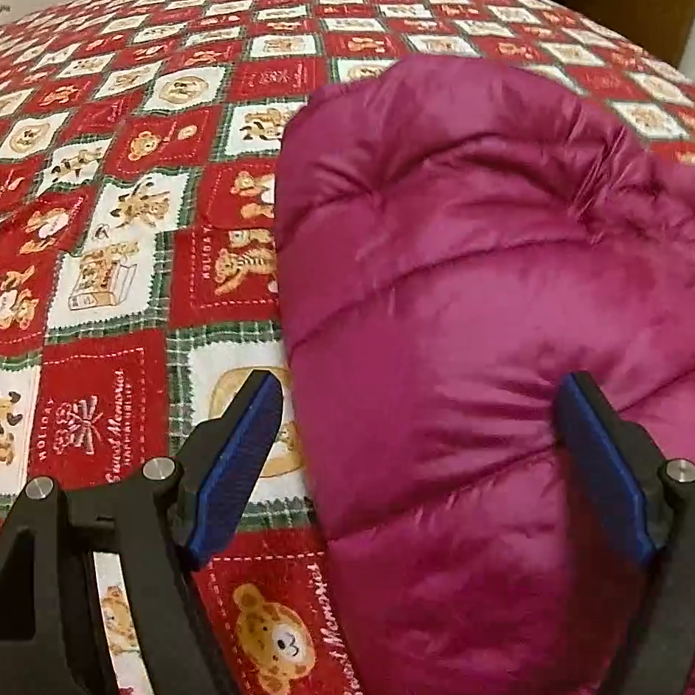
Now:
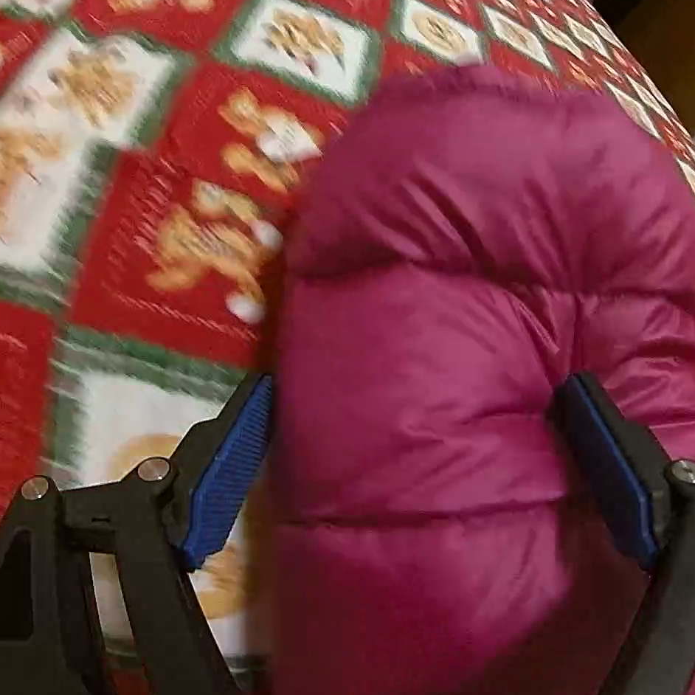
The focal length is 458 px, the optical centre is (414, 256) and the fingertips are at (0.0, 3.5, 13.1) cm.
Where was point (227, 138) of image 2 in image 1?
[240, 203]
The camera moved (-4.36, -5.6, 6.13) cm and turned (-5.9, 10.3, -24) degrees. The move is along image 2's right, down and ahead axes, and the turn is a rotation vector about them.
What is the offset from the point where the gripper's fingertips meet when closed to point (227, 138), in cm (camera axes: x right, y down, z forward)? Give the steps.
Same point in image 1: (240, 203)
Lens distortion: large, but it mostly cancels out here
With the camera's turn undone = (240, 203) rotated by (5.9, -10.3, 24) degrees = (187, 56)
Disparity in y = 56 - 138 = -82 px
Pixels from centre = 56 - 256 = -200 px
Depth = (focal length * move down - pixels from centre * move ahead) / disparity = (458 * (-5.6) - (-200) * 6.13) / (-82) = (-2564.8 - (-1226)) / (-82) = -1338.8 / (-82) = 16.3 cm
Right of the camera: about -7.2 cm
Down from the camera: about -4.6 cm
From the fingertips = (right, down, depth) - fingertips = (-7.2, -4.6, 16.3) - (0.0, 3.5, 13.1) = (-7.2, -8.1, 3.2) cm
Would closing now pinch that exact spot? no
